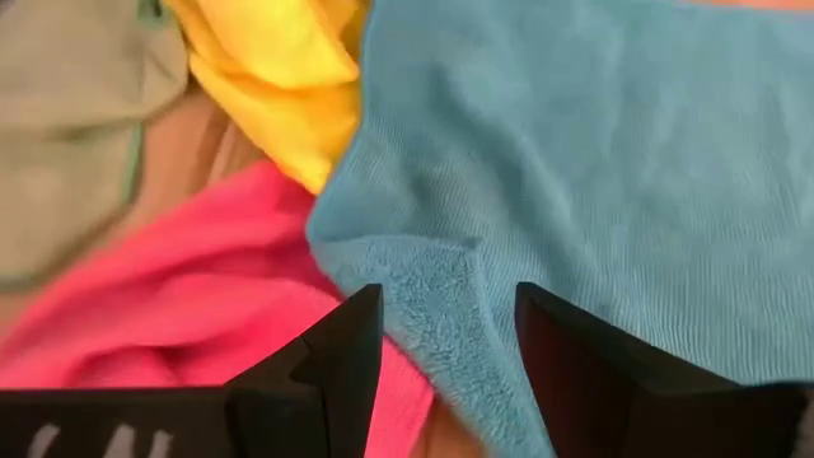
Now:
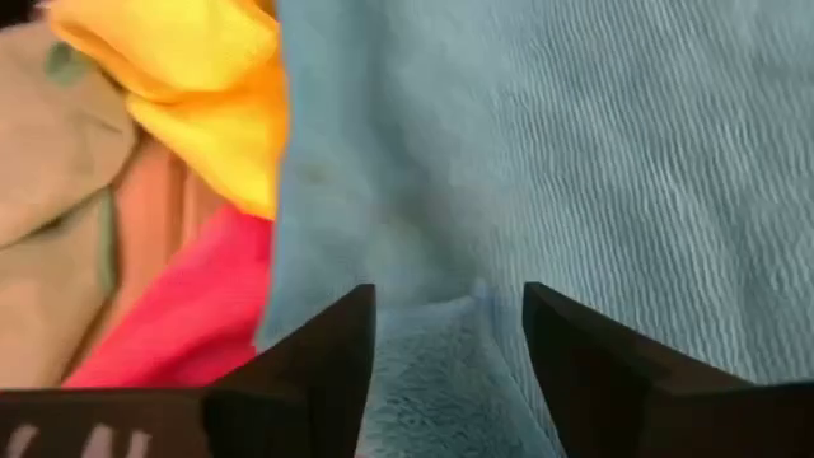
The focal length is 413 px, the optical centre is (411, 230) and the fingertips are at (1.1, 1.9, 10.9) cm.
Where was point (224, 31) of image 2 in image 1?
[311, 54]
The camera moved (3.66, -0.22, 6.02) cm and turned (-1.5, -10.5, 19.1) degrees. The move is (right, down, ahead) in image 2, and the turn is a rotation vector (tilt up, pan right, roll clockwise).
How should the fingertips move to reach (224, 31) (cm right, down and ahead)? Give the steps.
In image 1: (311, 54)
Lens distortion: small
With the camera's turn undone = (311, 54) rotated by (1.5, 10.5, -19.1) degrees = (335, 77)
Parallax in x = 335 - 224 = 111 px
Pixels from centre = 335 - 411 = -76 px
Depth = (focal length * move right - pixels from centre * move ahead) / parallax = (413 * 3.66 - (-76) * 6.02) / 111 = (1511.58 - (-457.52)) / 111 = 1969.1 / 111 = 17.7 cm
Right of the camera = (x - centre x) * depth / focal length = (224 - 411) * 17.7 / 413 = -8.0 cm
Down from the camera = (y - centre y) * depth / focal length = (31 - 230) * 17.7 / 413 = -8.5 cm
Offset = (right, down, depth) - fingertips = (-8.0, -8.5, 17.7) - (1.1, 1.9, 10.9) = (-9.1, -10.4, 6.8) cm
Is that point where the fingertips would close? no
